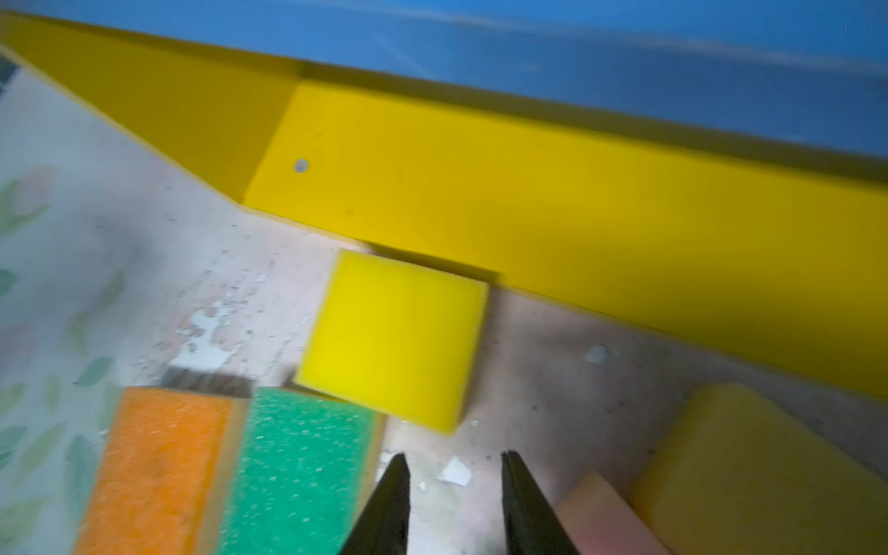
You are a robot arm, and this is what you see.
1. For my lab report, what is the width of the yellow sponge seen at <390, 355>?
0.09 m.
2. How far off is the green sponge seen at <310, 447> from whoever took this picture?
0.16 m.
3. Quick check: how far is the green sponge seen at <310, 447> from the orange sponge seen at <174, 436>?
0.08 m.
